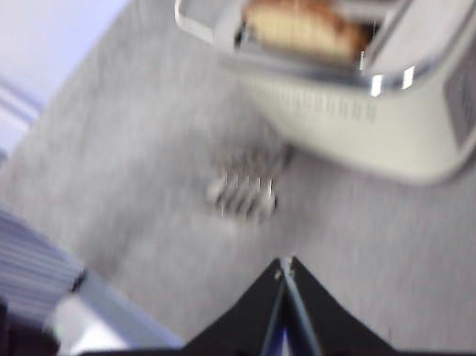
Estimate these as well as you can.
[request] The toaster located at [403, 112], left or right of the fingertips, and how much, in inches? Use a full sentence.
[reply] In the left-right direction, the toaster located at [403, 112] is displaced from the claw by 3.6 inches to the right.
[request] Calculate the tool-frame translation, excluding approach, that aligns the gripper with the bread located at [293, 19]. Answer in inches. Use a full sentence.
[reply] Aligning the claw with the bread located at [293, 19] in the tool frame takes 0.2 inches to the right and 3.0 inches up.
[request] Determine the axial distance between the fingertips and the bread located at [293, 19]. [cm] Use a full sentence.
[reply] The bread located at [293, 19] lies ahead of the gripper tips, along the gripper axis, by 25.1 centimetres.
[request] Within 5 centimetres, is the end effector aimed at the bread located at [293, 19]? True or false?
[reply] False
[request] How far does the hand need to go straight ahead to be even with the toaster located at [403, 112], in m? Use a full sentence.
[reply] In the gripper's forward direction, the gap from the tips to the toaster located at [403, 112] measures 0.223 metres.
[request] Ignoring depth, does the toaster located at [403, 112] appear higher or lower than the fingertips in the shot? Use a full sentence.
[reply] In the shot, the toaster located at [403, 112] appears higher than the fingertips.
